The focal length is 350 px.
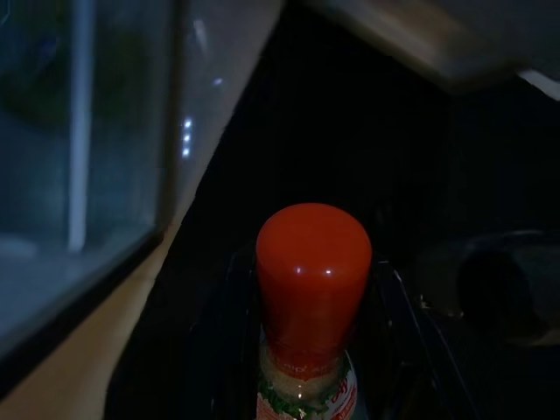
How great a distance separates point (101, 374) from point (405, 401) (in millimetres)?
646

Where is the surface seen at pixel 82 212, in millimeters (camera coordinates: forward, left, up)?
(357, 205, -1)

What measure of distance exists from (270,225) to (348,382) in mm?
52

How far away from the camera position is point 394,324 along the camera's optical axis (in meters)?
0.07

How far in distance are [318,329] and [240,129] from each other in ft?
1.74

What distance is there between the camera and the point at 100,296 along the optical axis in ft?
1.03

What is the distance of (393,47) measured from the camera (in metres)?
0.58

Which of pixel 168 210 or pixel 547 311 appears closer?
pixel 547 311

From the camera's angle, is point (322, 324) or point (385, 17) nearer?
point (322, 324)

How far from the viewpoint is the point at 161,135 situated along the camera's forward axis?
54.2cm

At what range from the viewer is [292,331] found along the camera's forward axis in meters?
0.08

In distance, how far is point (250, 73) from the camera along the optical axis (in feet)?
1.86

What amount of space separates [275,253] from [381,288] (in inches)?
1.03

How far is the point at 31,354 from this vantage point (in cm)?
20.7

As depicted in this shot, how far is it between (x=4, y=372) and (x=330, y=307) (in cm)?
20.5

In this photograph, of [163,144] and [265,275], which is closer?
[265,275]

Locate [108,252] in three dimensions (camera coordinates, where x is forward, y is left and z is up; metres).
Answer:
(0.363, 0.181, -0.043)

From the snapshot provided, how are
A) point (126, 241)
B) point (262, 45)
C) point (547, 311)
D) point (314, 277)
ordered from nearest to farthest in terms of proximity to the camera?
1. point (314, 277)
2. point (547, 311)
3. point (126, 241)
4. point (262, 45)

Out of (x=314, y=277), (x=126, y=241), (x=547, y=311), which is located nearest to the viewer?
(x=314, y=277)

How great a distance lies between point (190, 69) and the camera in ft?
1.83

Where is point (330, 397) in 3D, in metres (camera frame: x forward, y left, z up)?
(0.092, -0.013, -0.050)

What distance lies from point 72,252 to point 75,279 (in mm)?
41

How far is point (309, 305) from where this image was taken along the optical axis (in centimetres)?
6.9
